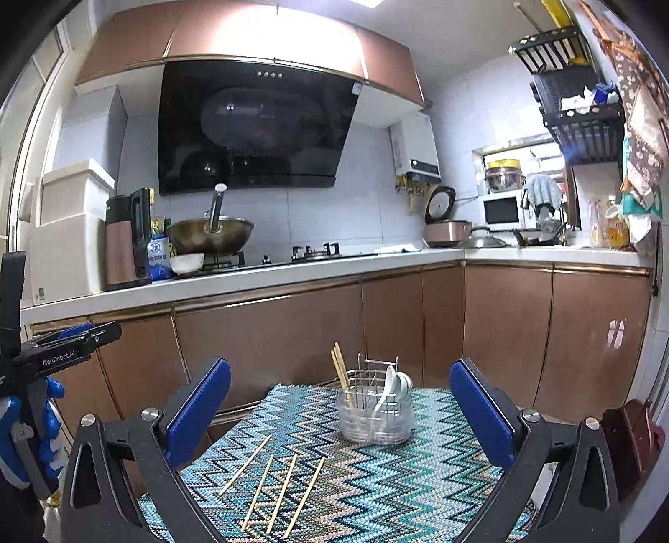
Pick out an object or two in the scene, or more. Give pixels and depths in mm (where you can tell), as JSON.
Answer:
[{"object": "clear utensil holder", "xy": [374, 419]}, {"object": "wok", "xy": [211, 237], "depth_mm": 731}, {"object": "zigzag-patterned mat", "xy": [376, 480], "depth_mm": 337}, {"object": "white counter", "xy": [251, 284], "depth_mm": 643}]

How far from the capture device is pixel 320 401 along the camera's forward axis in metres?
0.608

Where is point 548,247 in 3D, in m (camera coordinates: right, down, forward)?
(0.801, -0.141, 0.748)

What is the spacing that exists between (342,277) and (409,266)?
0.290 meters

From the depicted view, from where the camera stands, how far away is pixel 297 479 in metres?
0.350

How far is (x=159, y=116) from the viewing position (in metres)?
0.653

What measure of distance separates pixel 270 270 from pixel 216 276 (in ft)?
0.477

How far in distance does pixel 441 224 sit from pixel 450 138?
0.738 m

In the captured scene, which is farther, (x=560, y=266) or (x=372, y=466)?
(x=560, y=266)

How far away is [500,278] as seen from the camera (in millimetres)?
960

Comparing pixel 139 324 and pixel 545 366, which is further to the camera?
pixel 545 366

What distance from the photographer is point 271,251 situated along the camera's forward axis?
4.086ft

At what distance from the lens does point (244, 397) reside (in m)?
0.655

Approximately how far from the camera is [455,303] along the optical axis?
1.108 metres

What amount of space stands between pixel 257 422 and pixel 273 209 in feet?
3.287

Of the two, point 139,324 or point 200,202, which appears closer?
point 139,324

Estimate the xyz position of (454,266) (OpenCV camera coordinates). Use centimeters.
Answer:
(51.6, -8.1, 108.3)

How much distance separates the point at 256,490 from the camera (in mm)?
313
